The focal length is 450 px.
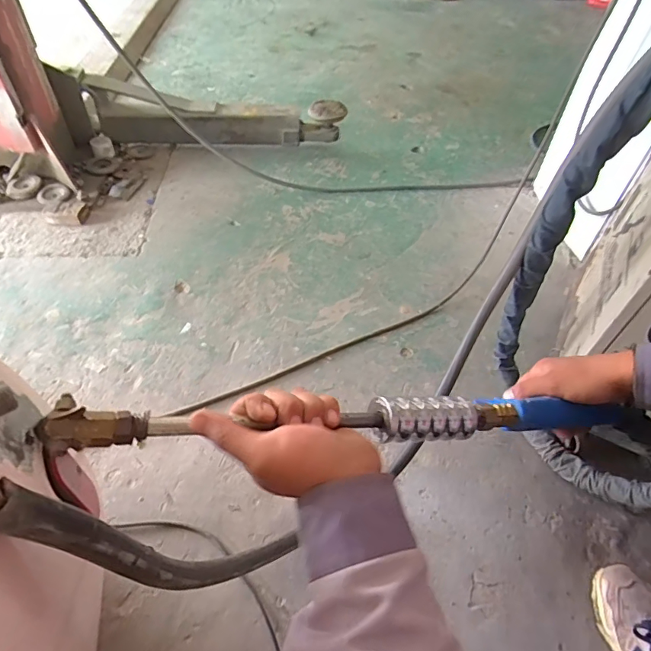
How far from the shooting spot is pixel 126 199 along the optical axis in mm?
1351

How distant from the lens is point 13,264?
1.14m

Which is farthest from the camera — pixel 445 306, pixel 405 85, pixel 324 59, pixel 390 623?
pixel 324 59

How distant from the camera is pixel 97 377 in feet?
3.04

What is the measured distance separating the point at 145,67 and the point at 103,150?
35.49 inches

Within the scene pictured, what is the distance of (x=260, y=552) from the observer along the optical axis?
507mm

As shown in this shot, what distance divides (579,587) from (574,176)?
60.2 centimetres

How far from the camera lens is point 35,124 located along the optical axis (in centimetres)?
123.1

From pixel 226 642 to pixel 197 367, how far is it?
490 mm

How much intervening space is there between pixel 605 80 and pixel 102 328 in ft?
4.24

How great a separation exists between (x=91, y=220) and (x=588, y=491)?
135.9 centimetres

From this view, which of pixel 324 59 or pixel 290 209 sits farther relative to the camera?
pixel 324 59

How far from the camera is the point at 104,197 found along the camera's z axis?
52.96 inches

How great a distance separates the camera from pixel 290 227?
1287 millimetres

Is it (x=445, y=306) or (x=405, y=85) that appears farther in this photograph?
(x=405, y=85)

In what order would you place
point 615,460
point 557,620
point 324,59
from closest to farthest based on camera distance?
point 557,620 < point 615,460 < point 324,59

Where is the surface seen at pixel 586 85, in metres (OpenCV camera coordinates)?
(0.600, -0.551, 1.035)

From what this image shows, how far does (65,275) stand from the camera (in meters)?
1.13

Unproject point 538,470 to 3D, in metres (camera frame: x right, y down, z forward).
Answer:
(0.381, 0.260, 0.806)

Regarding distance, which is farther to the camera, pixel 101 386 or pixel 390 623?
pixel 101 386

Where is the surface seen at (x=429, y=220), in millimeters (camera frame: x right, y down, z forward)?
(309, -312, 1339)

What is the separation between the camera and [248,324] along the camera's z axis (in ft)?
3.37

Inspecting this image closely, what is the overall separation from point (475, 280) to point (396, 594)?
37.53 inches
